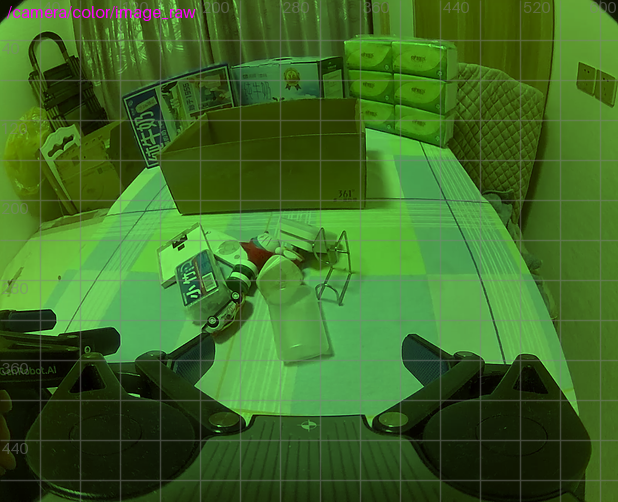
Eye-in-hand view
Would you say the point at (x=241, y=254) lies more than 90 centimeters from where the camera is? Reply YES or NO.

NO

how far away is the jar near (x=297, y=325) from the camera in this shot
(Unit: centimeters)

~31.2 centimeters

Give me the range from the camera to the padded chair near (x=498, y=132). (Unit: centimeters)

~68.5 centimeters

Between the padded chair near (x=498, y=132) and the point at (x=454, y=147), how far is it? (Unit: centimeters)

~17.1 centimeters

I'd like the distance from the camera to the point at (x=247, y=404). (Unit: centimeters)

~25.1 centimeters

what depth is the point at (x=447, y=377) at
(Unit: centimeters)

~7.3 centimeters

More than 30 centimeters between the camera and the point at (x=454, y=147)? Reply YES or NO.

YES

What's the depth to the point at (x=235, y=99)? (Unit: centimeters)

~64.2 centimeters

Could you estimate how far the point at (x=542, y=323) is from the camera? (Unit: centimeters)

~25.8 centimeters

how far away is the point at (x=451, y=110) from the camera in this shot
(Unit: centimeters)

~56.3 centimeters

